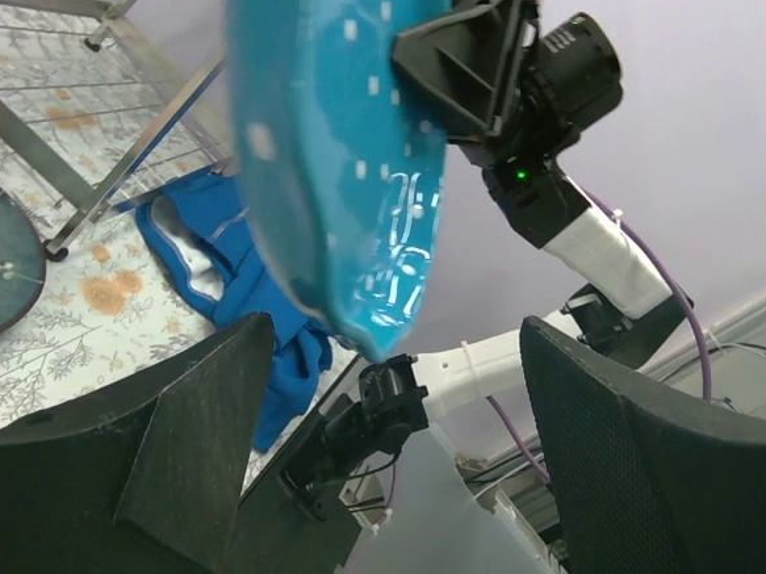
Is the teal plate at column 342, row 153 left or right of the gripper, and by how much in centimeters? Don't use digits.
two centimetres to the left

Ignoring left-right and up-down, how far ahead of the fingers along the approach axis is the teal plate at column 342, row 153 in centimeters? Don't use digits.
seven centimetres

